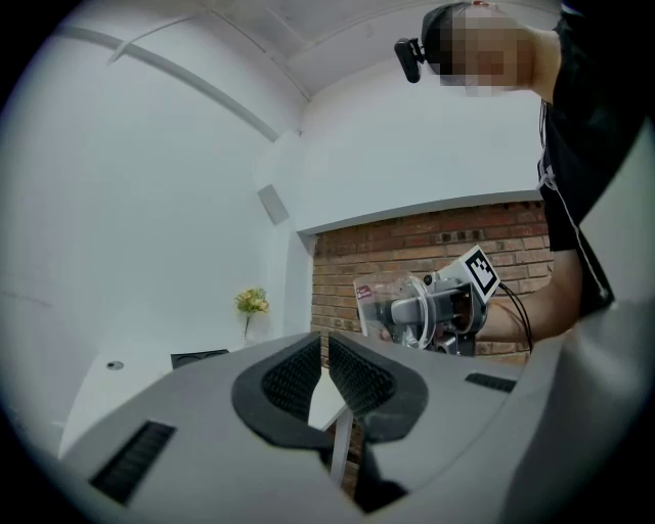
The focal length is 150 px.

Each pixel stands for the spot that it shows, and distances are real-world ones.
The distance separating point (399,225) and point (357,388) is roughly 72.8 centimetres.
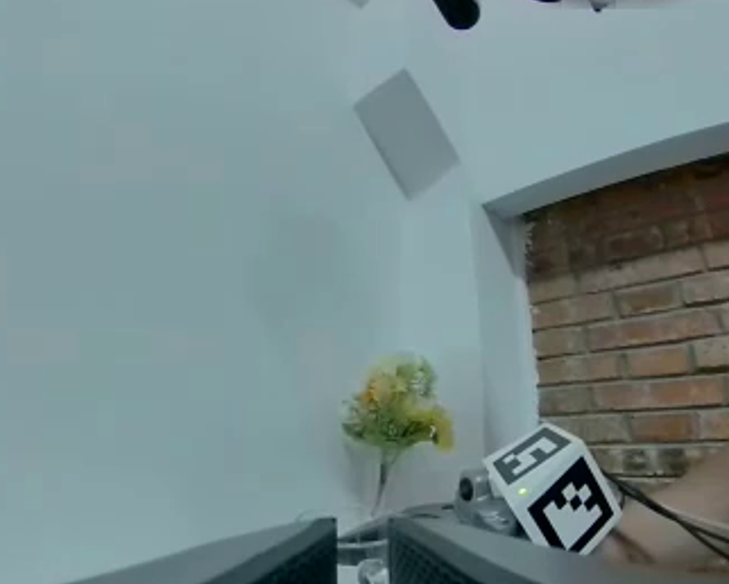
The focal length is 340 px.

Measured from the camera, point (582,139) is 53.2 centimetres away.
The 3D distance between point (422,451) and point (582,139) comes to 60.2 centimetres.
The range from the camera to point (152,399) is 32.4 centimetres.
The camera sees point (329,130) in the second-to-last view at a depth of 87.4 centimetres.
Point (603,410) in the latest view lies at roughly 50.6 centimetres from the camera.
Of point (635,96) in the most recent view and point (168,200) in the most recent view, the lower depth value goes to point (168,200) in the most recent view.
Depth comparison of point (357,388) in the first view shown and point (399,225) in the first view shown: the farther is point (399,225) in the first view shown.
